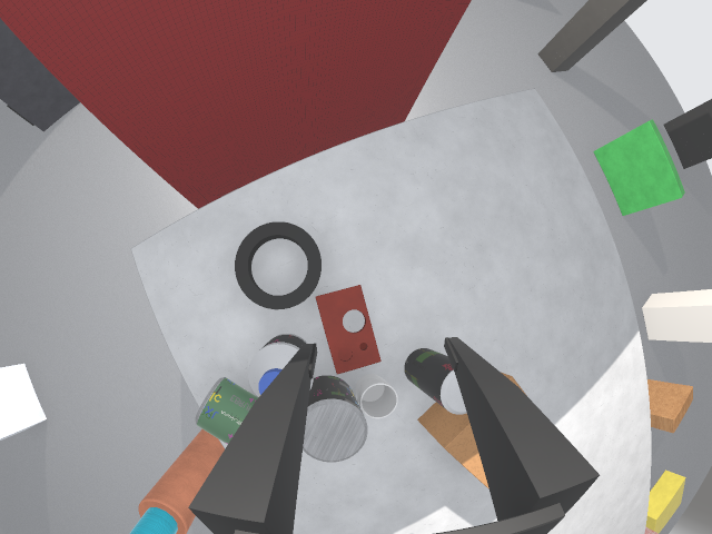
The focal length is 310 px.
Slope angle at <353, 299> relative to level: 0 deg
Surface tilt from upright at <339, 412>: 90 deg
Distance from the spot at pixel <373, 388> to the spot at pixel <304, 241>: 21.5 centimeters
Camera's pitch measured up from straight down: 10 deg
